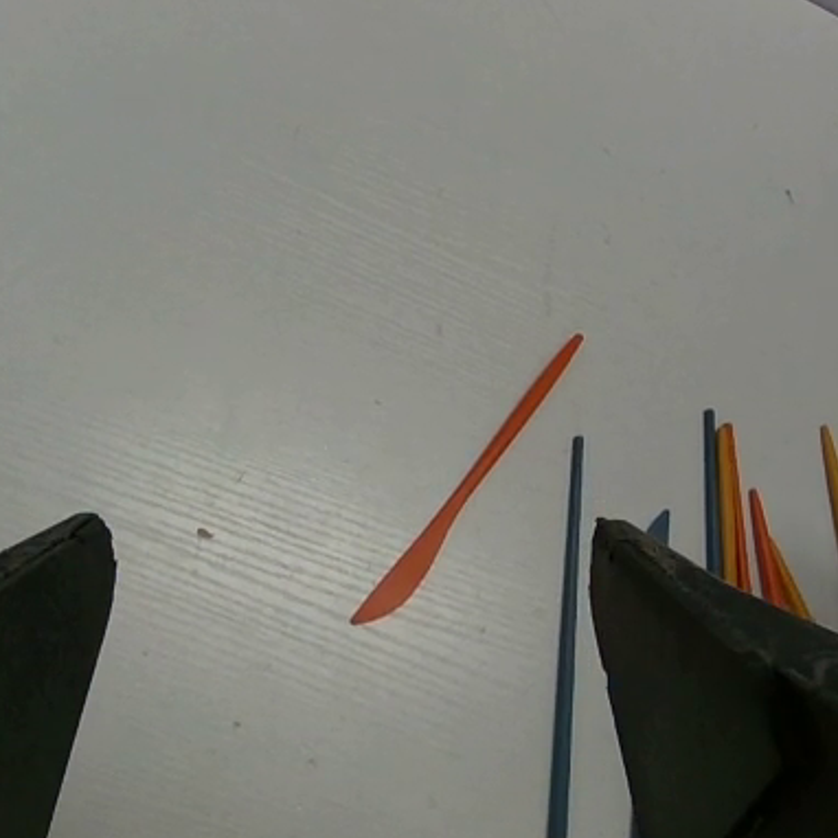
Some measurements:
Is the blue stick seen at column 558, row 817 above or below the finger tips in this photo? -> below
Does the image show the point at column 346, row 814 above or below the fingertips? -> below
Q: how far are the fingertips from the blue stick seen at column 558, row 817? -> around 277 mm
